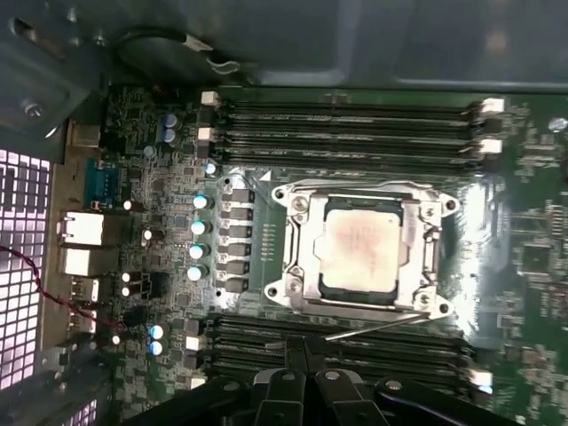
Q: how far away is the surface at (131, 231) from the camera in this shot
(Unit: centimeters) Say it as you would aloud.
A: twenty-two centimetres
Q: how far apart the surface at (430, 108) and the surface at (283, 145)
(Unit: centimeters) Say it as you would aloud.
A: eight centimetres
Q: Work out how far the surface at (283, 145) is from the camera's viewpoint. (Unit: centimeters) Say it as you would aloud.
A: twenty centimetres
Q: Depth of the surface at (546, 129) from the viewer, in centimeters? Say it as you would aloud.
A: nineteen centimetres
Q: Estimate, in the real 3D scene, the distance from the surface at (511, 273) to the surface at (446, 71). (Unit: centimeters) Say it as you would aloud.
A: eleven centimetres
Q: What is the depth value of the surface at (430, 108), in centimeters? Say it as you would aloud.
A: nineteen centimetres
